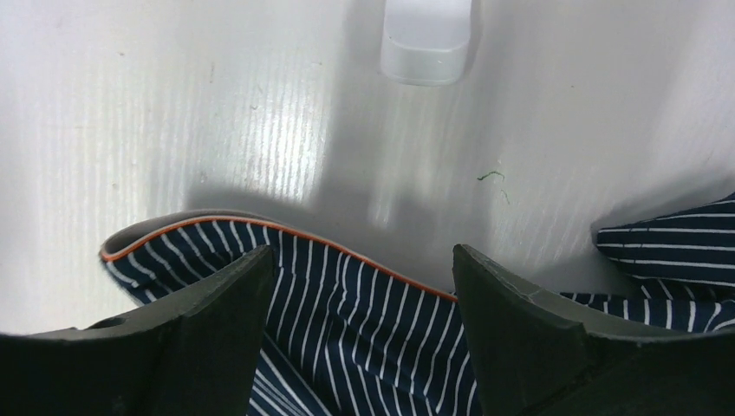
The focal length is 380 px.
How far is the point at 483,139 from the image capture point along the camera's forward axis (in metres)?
0.15

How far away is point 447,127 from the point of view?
0.15 meters

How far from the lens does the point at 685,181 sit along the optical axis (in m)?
0.15

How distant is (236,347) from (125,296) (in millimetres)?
117

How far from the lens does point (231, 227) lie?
151mm

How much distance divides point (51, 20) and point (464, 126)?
172 millimetres

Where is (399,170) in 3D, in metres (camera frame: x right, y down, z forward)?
(0.014, -0.016, 0.158)

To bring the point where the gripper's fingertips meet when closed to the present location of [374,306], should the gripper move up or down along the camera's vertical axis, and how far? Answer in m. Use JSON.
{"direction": "down", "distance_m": 0.025}

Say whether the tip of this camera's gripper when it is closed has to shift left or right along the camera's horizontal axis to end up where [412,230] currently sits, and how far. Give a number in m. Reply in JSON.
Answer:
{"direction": "right", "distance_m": 0.022}

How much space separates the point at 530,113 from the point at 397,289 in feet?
0.29

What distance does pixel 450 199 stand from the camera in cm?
16.0

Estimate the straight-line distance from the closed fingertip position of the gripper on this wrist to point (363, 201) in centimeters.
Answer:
2.4

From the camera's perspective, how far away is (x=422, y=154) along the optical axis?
0.511 ft

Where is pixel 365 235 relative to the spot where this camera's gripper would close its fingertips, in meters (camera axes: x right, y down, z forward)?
(0.001, -0.005, 0.018)

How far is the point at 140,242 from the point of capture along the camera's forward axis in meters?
0.14

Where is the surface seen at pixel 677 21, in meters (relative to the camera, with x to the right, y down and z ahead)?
(0.114, -0.069, 0.136)

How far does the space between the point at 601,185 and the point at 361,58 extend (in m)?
0.11

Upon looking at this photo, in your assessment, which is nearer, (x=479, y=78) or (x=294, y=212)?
(x=479, y=78)

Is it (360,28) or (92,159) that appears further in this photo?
(92,159)

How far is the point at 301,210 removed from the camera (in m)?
0.17

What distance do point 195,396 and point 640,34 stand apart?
0.604 feet

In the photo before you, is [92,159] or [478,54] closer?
[478,54]

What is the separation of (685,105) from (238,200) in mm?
185

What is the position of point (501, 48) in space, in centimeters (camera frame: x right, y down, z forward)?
(5.2, -6.2, 14.2)

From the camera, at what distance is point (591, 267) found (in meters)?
0.17
